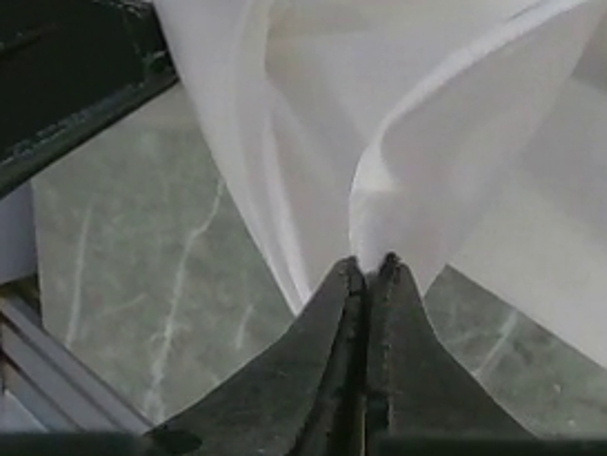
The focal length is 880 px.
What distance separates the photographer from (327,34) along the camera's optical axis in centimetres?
24.7

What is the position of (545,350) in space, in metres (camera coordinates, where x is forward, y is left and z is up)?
(0.249, -0.070, -0.035)

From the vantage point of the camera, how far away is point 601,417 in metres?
0.24

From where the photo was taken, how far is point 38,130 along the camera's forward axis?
0.644ft

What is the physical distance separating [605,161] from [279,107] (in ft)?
0.28

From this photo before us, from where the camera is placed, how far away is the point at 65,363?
522mm

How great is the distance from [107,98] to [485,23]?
9.8 cm

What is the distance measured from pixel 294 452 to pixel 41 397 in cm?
52.0

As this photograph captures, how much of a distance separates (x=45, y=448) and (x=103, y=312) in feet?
1.46

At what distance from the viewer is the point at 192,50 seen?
21.2 centimetres

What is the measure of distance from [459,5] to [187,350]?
234 millimetres

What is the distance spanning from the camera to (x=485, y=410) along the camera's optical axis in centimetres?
8.6

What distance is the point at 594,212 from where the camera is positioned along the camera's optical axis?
0.733 feet

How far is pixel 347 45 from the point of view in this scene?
0.796ft

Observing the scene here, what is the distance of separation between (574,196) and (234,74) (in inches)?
3.72

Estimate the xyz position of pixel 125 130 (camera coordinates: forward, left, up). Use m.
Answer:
(0.406, 0.079, 0.045)

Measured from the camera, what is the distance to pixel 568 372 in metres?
0.24

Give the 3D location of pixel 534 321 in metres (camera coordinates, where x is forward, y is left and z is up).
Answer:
(0.249, -0.067, -0.027)
